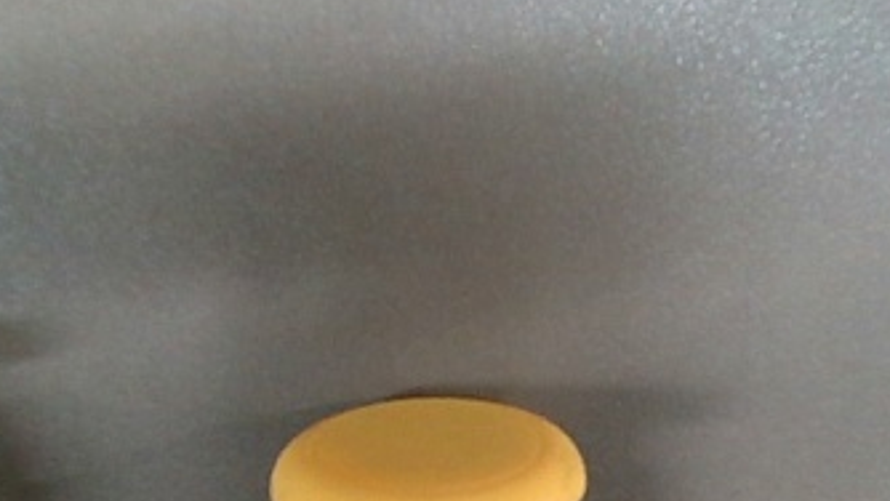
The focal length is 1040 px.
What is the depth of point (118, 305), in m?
0.145
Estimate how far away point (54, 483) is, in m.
0.152
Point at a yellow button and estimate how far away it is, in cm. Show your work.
Pixel: (433, 489)
Endpoints: (270, 489), (584, 489)
Span in pixels = 584 − 270 = 314 px
True span ≈ 3.9 cm
Distance = focal length × true span ÷ span in pixels = 1040 × 3.9 ÷ 314 = 12.9 cm
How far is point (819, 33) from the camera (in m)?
0.136
